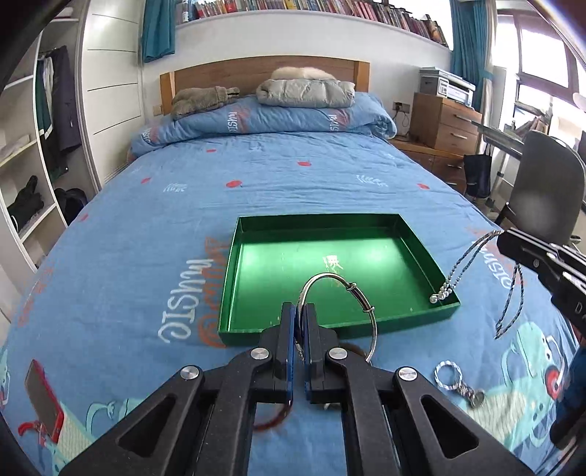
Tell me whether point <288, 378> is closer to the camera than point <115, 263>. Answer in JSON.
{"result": true}
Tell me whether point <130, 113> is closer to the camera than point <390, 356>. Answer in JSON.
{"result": false}
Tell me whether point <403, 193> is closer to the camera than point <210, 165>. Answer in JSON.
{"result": true}
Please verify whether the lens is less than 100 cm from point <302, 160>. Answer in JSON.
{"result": true}
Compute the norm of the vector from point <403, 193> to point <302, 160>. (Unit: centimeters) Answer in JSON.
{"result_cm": 34.9}
